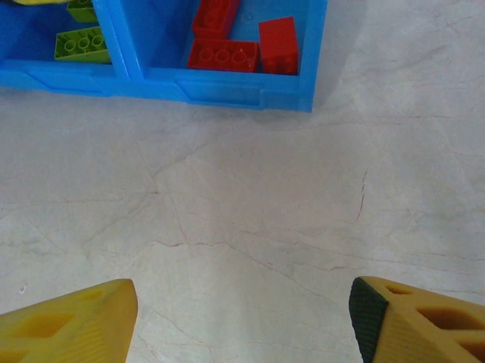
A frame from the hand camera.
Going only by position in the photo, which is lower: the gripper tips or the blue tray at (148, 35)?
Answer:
The gripper tips.
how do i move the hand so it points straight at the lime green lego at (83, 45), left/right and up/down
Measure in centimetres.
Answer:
17.1 cm left; 6.5 cm up.
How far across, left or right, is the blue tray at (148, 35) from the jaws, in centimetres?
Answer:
7.7 cm left.
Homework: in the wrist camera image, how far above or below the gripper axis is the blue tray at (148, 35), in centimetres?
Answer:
7.3 cm up.
